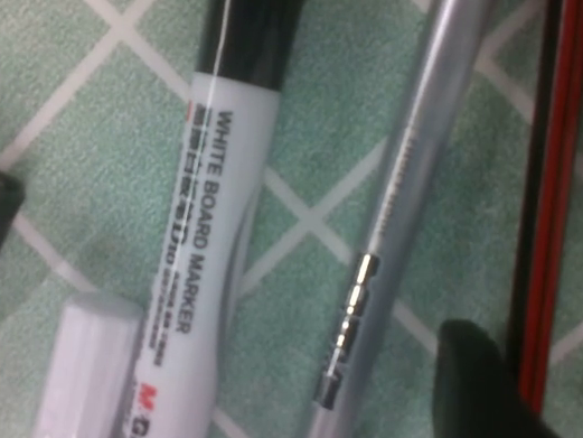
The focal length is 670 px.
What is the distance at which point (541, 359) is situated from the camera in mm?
114

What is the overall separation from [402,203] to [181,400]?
4.9 centimetres

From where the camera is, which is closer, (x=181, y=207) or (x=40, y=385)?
(x=181, y=207)

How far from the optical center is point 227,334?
115mm

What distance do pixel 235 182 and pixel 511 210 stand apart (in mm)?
49

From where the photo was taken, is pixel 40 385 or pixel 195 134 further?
pixel 40 385

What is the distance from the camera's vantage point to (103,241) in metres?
0.12

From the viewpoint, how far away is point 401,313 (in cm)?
12.2

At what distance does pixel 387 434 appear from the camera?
0.13 metres

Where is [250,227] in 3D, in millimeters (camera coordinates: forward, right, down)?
(112, -7, 1)

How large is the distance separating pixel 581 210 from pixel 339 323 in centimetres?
4.5

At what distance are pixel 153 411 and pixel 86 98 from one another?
0.06m

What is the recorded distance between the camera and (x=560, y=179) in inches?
4.35

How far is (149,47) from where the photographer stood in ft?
0.38

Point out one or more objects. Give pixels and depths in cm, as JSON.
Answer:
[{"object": "pen", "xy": [556, 165], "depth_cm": 11.0}]

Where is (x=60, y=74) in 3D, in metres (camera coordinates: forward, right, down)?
(0.118, -0.040, -0.025)

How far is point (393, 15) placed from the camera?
0.11m
